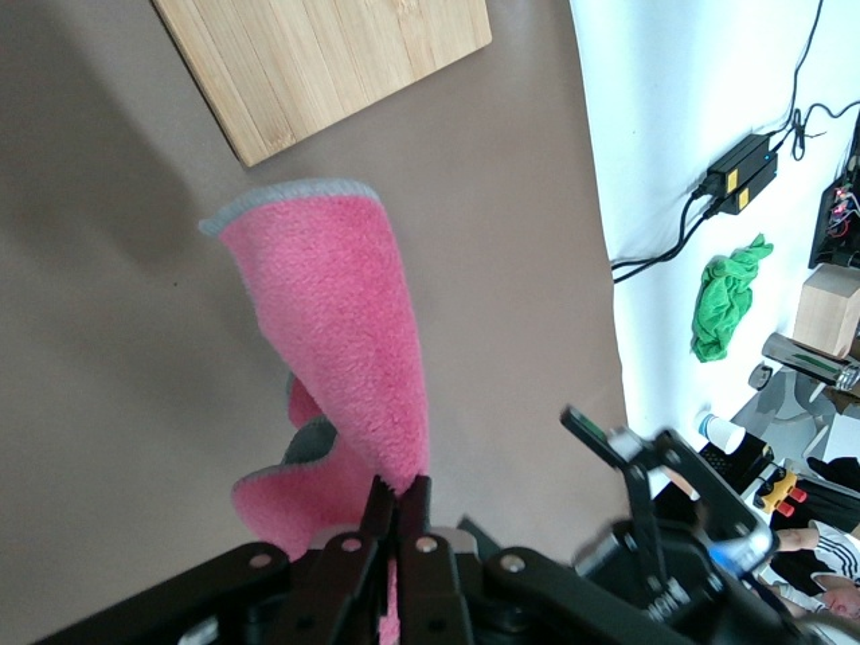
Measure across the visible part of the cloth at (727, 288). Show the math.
True size ~ 21.2 cm
Edge pixels: (700, 360), (742, 249)
Apparent size = sqrt((742 - 700)**2 + (360 - 249)**2) = 119 px
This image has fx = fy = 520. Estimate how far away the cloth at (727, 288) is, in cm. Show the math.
Distance from the camera = focal length * true size / apparent size = 520 * 21.2 / 119 = 92.6 cm
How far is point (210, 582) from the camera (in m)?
0.102
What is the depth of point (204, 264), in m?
0.399
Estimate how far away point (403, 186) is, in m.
0.472
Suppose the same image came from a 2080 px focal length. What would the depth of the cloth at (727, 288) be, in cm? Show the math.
Distance from the camera = focal length * true size / apparent size = 2080 * 21.2 / 119 = 370.6 cm
